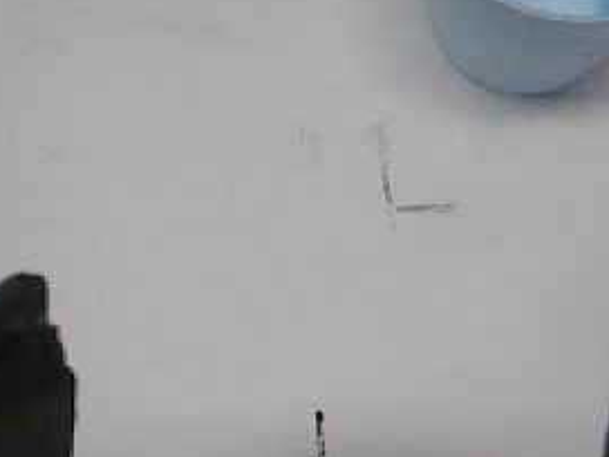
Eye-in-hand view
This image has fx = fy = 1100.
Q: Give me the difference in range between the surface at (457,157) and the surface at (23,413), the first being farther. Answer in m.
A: 0.221
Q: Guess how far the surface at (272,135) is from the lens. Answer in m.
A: 0.329
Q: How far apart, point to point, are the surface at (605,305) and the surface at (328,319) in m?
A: 0.079
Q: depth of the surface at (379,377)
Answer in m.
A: 0.311
